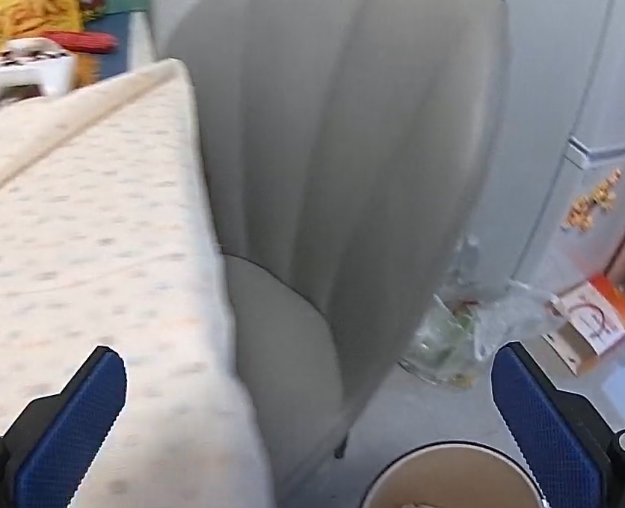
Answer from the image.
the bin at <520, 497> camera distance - 499 millimeters
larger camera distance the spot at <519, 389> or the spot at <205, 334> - the spot at <205, 334>
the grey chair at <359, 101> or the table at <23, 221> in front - the table
